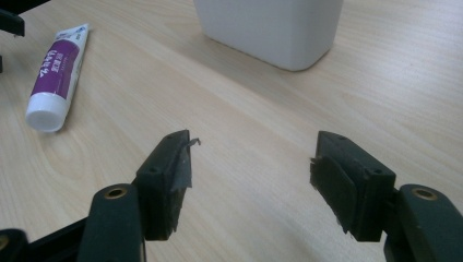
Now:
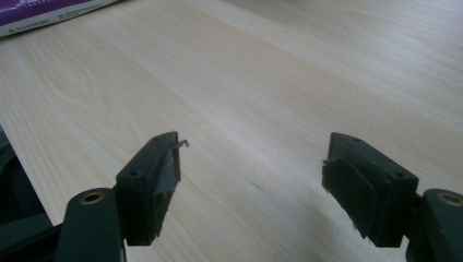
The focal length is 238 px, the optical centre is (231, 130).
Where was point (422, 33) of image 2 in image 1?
[410, 123]
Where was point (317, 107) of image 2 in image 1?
[307, 203]
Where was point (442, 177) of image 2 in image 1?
out of view
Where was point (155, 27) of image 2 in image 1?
[151, 98]
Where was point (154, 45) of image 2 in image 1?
[148, 118]
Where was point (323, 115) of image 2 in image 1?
[314, 213]
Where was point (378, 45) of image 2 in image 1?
[368, 134]
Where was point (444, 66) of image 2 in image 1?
[433, 163]
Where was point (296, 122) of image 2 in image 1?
[286, 220]
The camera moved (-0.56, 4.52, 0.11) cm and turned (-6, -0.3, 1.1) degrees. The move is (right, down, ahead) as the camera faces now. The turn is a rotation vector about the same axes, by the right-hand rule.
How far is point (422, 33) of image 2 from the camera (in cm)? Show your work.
Match in image 1: (410, 123)
Lens distortion: small
With the camera's turn undone = (410, 123) rotated by (6, 0.3, -1.1) degrees = (413, 94)
Parallax in y = 94 − 33 = 61 px
Pixels from centre = 94 − 130 = -36 px
Depth = (focal length × move down − pixels from centre × move ahead) ÷ parallax = (238 × 4.52 − (-36) × 0.11) ÷ 61 = (1075.76 − (-3.96)) ÷ 61 = 1079.72 ÷ 61 = 17.7 cm
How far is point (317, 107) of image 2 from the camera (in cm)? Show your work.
Match in image 1: (307, 203)
Lens distortion: small
With the camera's turn undone = (307, 203) rotated by (6, 0.3, -1.1) degrees = (308, 175)
Parallax in y = 175 − 107 = 68 px
Pixels from centre = 175 − 130 = 45 px
Depth = (focal length × move down − pixels from centre × move ahead) ÷ parallax = (238 × 4.52 − 45 × 0.11) ÷ 68 = (1075.76 − 4.95) ÷ 68 = 1070.81 ÷ 68 = 15.7 cm
